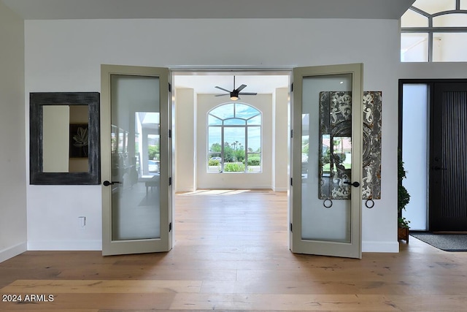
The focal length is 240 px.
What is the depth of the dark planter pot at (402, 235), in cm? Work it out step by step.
Endpoints: (405, 227), (406, 243)
Actual size ≈ 23.4 cm
Apparent size = √((406 − 405)² + (243 − 227)²) = 16 px
Depth = focal length × actual size ÷ apparent size = 240 × 23.4 ÷ 16 = 351.0 cm
